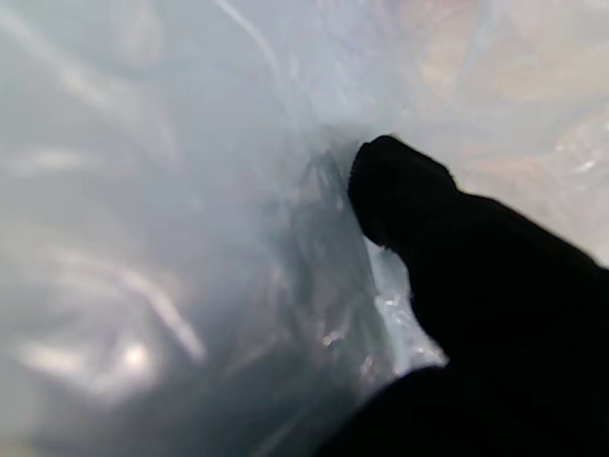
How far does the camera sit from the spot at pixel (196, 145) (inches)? 3.7
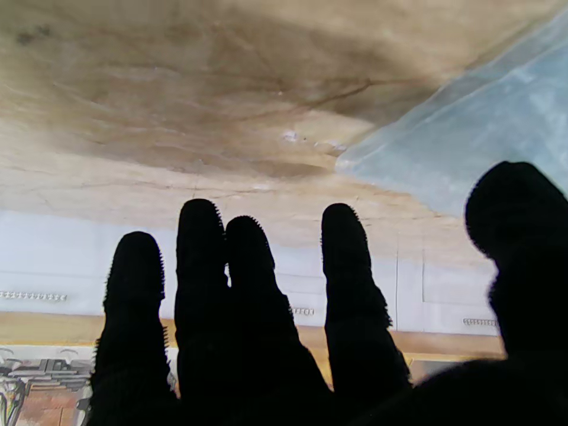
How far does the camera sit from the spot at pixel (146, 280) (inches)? 4.1
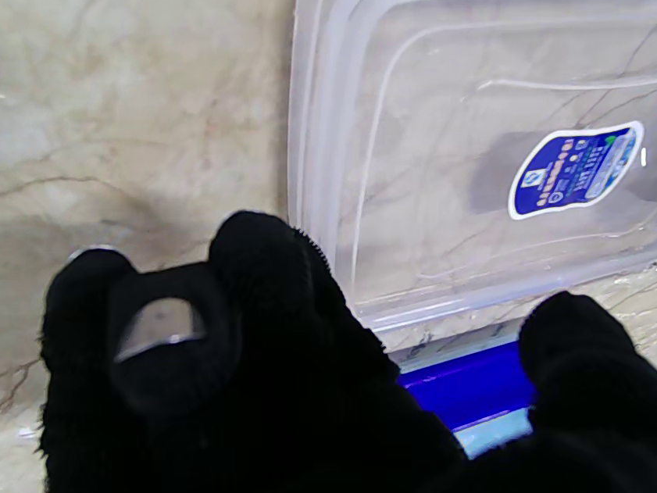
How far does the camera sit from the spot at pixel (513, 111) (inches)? 5.9
